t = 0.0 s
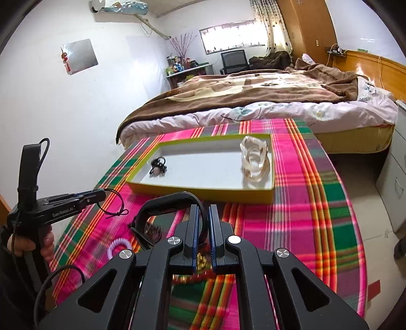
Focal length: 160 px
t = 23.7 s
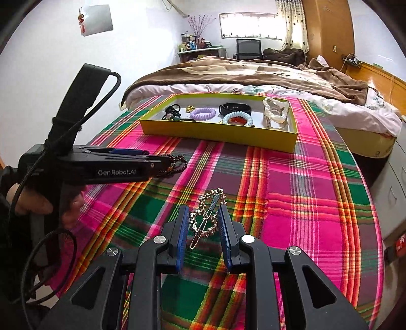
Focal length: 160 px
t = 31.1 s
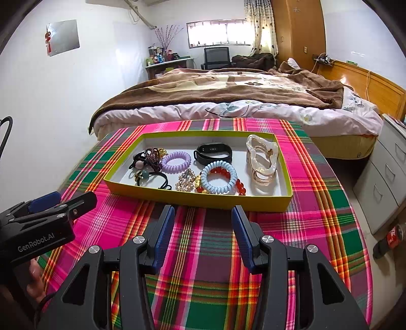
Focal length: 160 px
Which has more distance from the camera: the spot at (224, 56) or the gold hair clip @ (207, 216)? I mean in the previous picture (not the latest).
The spot at (224, 56).
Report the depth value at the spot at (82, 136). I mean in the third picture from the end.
111.2 cm.
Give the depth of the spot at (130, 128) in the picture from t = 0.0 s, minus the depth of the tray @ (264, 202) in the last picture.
67.6 cm.
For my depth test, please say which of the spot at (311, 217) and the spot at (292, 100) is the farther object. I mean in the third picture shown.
The spot at (292, 100).
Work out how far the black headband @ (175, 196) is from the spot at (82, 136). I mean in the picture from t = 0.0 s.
150.2 cm.
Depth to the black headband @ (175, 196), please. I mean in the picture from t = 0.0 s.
12.8 cm.
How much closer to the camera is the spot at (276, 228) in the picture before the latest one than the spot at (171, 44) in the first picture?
208.7 cm.
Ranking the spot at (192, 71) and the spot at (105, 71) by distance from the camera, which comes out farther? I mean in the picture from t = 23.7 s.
The spot at (192, 71).
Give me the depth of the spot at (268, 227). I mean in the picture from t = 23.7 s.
13.2 cm.
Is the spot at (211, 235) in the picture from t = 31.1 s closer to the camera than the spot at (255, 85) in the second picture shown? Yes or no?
Yes.
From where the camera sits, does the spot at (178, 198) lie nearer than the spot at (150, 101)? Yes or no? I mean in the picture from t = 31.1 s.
Yes.
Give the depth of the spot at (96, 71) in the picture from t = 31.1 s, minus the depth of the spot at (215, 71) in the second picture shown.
21.9 cm.
